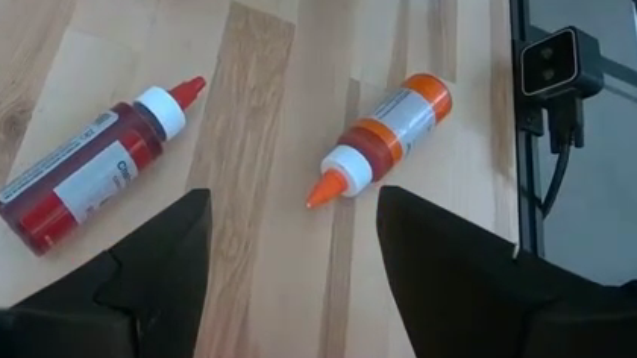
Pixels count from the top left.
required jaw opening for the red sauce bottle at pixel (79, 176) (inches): 1.3
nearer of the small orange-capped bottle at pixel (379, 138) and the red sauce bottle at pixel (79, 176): red sauce bottle
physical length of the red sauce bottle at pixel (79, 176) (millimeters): 120
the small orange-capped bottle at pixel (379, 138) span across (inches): 1.3
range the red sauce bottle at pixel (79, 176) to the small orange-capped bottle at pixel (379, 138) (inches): 6.5
